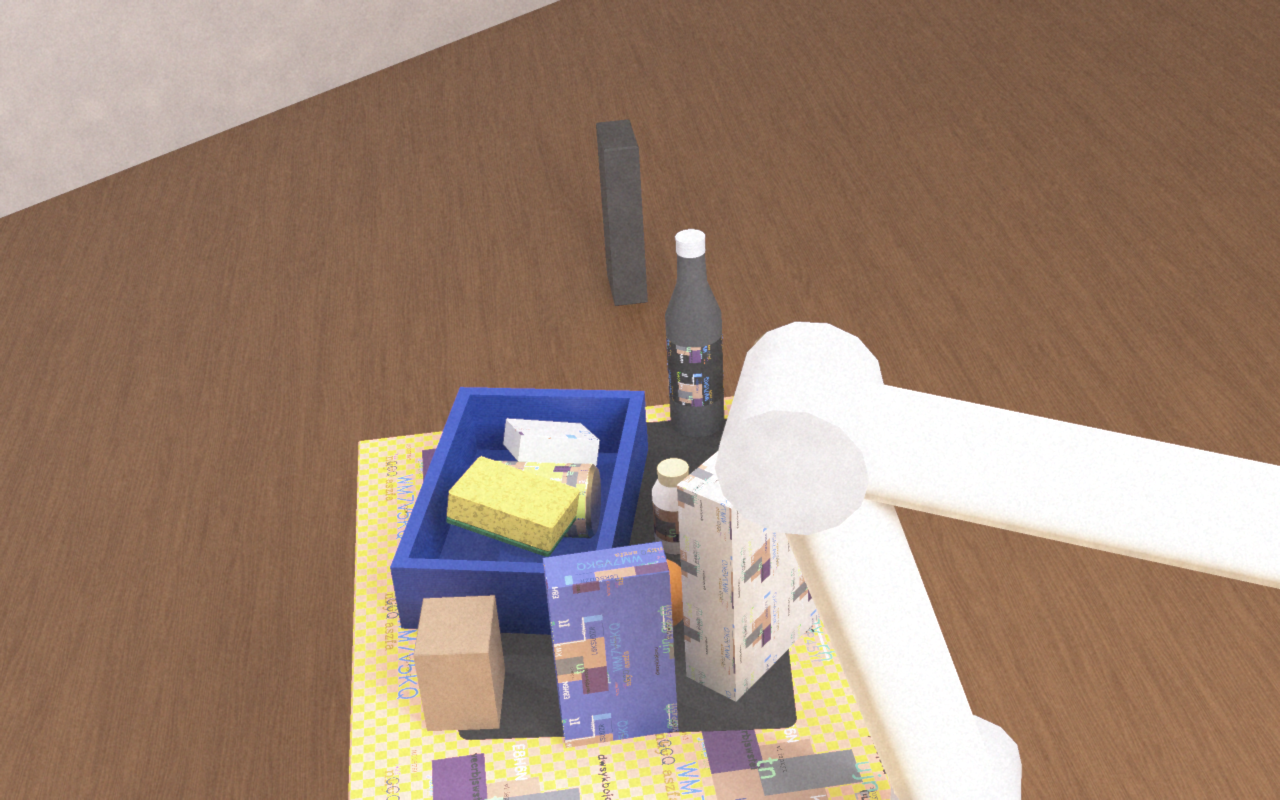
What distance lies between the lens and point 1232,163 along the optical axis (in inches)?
165.51

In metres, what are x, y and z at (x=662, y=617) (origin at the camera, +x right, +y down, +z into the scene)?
(0.018, 0.176, 1.250)

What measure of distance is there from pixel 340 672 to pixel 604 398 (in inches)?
50.90

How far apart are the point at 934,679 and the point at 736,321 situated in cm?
267.1

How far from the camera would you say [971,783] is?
1046 mm

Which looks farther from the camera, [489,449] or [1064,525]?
[489,449]

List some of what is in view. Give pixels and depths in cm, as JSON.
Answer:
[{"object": "sponge", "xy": [513, 506], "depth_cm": 143.4}]

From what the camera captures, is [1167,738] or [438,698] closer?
[438,698]

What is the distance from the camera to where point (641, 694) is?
1.294 meters

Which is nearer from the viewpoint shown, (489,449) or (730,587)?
(730,587)

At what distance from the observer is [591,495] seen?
1506 millimetres

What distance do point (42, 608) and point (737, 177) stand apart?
7.263ft

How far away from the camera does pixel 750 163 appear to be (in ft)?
14.325

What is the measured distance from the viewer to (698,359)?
1.632 m

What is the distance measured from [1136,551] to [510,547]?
77.0 cm

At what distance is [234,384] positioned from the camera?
11.597 ft

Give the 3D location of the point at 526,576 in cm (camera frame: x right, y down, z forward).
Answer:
(-10.3, 16.0, 139.8)

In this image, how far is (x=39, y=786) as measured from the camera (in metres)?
2.535
